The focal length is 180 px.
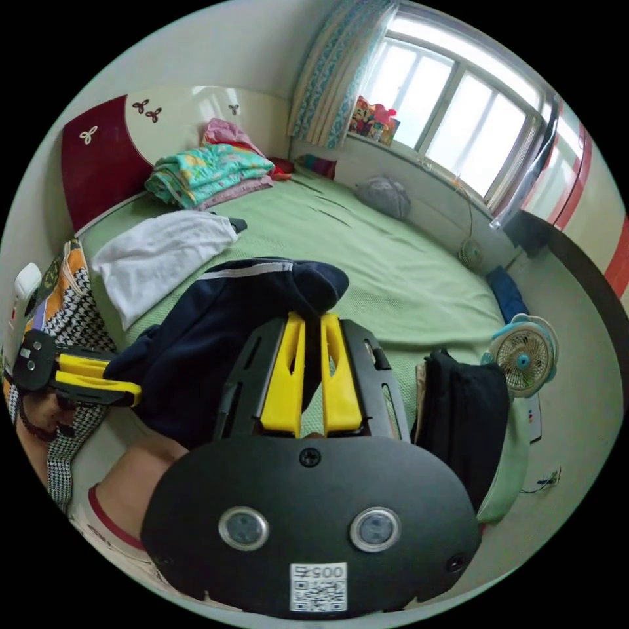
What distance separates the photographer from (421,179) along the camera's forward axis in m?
0.94

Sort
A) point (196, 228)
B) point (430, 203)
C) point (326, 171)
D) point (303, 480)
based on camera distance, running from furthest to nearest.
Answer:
point (326, 171) > point (430, 203) > point (196, 228) > point (303, 480)

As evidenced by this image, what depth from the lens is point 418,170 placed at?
911 mm

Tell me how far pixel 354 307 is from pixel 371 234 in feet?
1.66

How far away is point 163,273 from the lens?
1.073 ft

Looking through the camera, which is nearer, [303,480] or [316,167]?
[303,480]

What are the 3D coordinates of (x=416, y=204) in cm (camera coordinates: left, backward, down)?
(-74.0, -107.2, -84.3)

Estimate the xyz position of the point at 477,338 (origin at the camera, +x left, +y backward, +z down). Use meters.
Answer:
(-0.594, -0.511, 0.072)

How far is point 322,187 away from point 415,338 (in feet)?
3.66

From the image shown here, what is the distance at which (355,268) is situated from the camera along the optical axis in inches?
21.86

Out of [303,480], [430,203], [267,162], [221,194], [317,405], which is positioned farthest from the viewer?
[430,203]

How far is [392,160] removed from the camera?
950 mm

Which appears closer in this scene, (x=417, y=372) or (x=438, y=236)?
(x=417, y=372)

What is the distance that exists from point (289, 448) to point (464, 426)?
0.36 m

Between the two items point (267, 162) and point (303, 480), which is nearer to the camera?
point (303, 480)

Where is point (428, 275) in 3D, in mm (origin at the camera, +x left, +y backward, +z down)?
(-503, -716, -193)

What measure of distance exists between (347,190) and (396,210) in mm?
394

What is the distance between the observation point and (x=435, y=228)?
1.11m

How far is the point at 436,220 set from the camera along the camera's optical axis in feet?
3.51

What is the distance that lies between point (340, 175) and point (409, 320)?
132.5cm

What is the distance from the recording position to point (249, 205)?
651mm

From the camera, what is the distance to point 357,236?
28.11 inches

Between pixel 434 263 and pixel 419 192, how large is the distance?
0.66m
